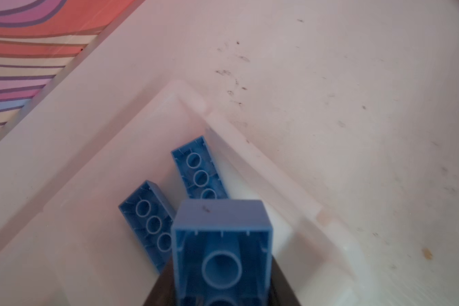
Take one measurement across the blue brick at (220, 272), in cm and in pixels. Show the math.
Actual size ≈ 3.0 cm
Opposite edges: (174, 272), (270, 272)
Apparent size = 270 − 174 = 96 px
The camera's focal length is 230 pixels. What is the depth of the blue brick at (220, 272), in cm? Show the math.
Distance from the camera = focal length × actual size / apparent size = 230 × 3.0 / 96 = 7.2 cm
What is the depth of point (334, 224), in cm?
11.8
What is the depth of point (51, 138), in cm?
26.2
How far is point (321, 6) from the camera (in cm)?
25.4
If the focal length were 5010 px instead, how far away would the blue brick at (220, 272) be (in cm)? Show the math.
Distance from the camera = focal length × actual size / apparent size = 5010 × 3.0 / 96 = 156.6 cm
